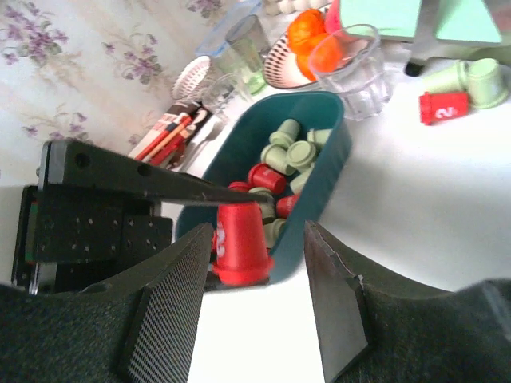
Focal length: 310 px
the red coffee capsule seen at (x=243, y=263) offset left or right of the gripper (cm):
left 0.2
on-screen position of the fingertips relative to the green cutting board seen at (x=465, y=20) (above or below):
below
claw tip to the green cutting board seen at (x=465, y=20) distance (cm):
32.5
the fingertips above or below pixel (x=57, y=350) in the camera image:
above
